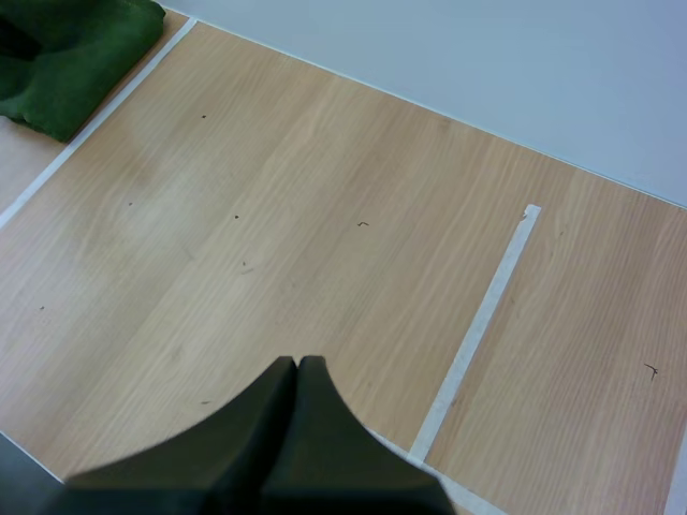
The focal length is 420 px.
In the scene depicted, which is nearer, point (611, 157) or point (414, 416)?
point (414, 416)

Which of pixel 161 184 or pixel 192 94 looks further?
pixel 192 94

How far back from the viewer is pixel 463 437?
307 mm

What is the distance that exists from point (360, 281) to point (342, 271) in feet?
0.057

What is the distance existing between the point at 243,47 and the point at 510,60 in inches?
11.74

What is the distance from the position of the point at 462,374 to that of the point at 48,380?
1.109ft

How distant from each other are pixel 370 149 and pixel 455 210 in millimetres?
104

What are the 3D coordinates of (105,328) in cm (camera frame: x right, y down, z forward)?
(-20.9, 5.8, 35.6)

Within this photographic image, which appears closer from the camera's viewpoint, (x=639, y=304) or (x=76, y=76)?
(x=639, y=304)

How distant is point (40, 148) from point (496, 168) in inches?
18.57

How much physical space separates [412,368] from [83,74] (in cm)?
45.3

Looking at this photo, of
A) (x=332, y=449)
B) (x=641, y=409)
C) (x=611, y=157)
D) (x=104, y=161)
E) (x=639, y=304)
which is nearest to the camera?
(x=332, y=449)

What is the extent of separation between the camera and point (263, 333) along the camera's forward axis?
13.64 inches

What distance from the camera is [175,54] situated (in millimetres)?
481

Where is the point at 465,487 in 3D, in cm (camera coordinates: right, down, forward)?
(8.3, 16.2, 29.5)

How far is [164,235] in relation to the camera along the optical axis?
0.388 metres

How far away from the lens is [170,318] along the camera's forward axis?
35.7 cm

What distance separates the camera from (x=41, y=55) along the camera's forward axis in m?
0.453

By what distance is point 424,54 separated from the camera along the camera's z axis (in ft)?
1.483

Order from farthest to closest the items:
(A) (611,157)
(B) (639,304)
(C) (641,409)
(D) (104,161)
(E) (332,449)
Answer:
(D) (104,161)
(A) (611,157)
(B) (639,304)
(C) (641,409)
(E) (332,449)

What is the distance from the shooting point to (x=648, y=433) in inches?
11.79

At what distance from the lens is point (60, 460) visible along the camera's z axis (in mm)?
318

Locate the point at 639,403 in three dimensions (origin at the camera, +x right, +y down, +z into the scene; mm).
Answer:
(217, 107, 308)
